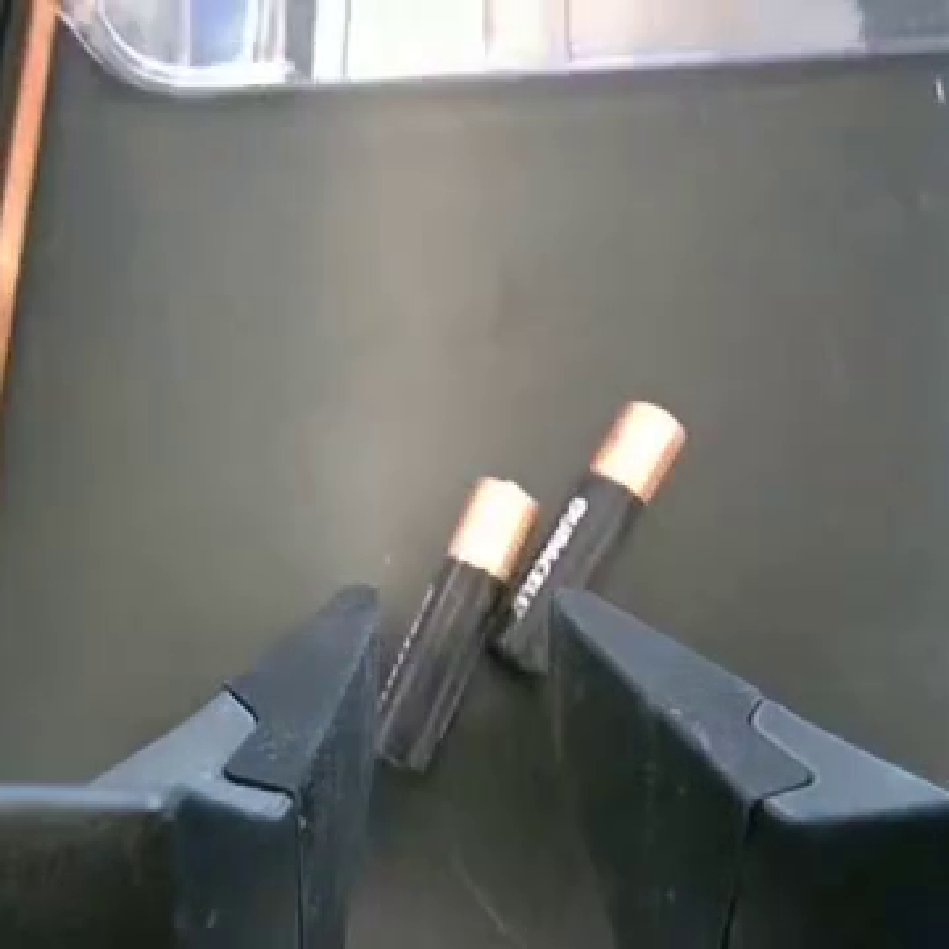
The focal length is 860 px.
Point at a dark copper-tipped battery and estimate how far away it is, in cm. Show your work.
Pixel: (436, 662)
Edges: (392, 759), (515, 485)
Span in pixels = sqrt((515 - 392)**2 + (759 - 485)**2) = 300 px
Physical span ~ 4.7 cm
Depth = focal length * physical span / span in pixels = 860 * 4.7 / 300 = 13.5 cm
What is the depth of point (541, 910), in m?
0.128
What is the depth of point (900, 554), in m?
0.137
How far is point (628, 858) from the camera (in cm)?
8.0
